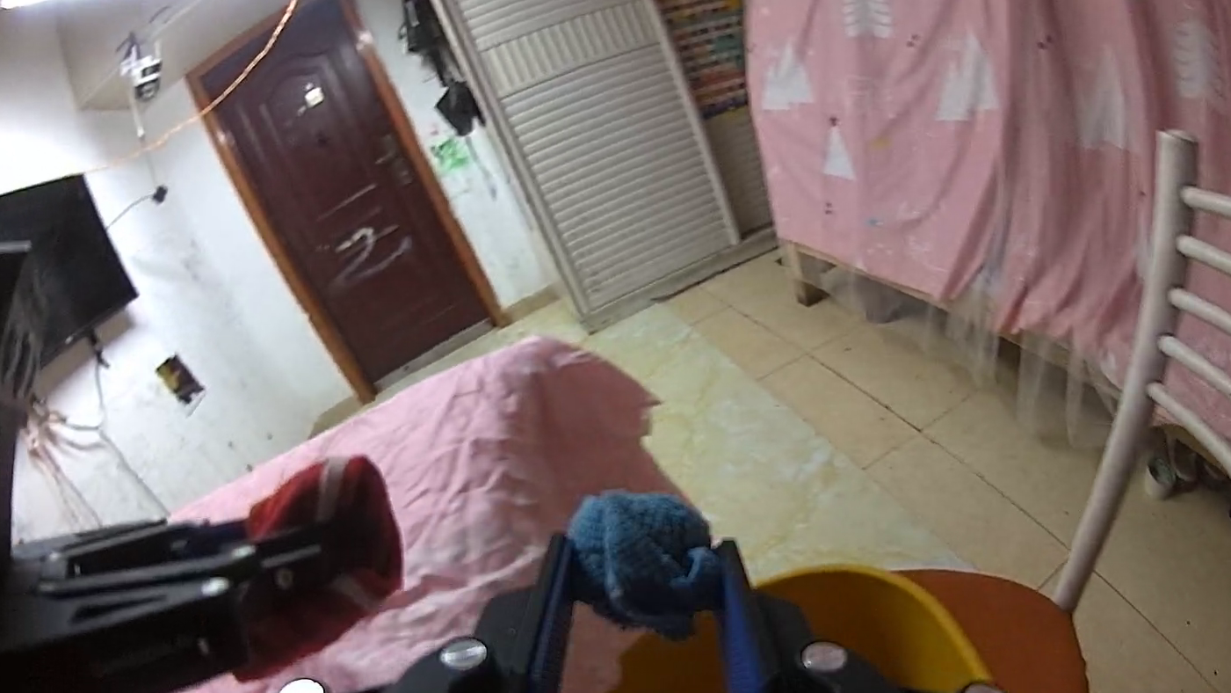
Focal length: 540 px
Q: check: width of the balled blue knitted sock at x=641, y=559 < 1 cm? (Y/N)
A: N.
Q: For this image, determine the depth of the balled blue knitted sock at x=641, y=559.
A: Maybe 10.4 cm.
